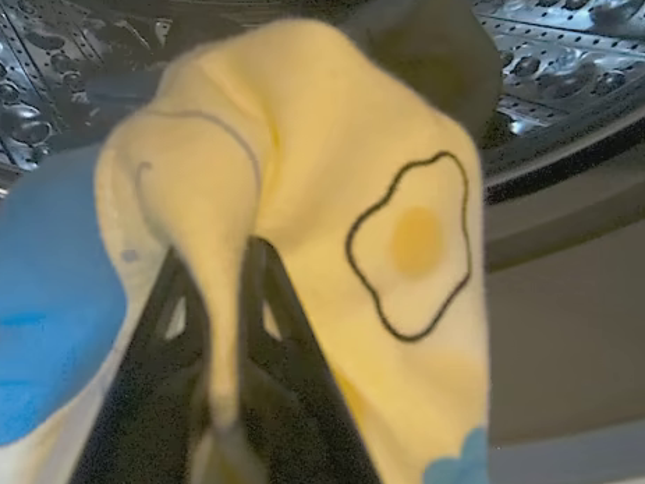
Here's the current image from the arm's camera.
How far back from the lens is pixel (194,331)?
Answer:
8.4 centimetres
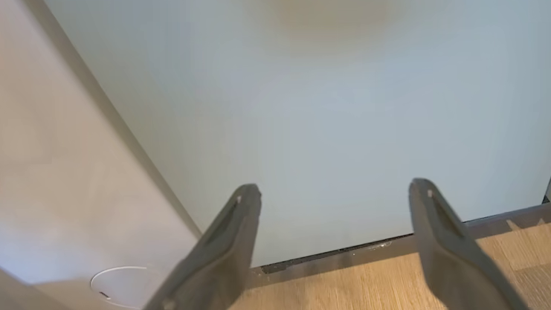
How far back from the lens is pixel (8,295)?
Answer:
49.4 centimetres
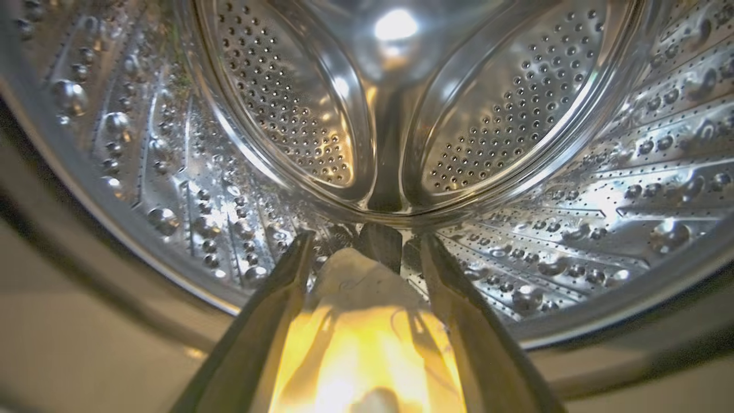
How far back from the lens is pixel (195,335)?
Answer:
14.6 centimetres
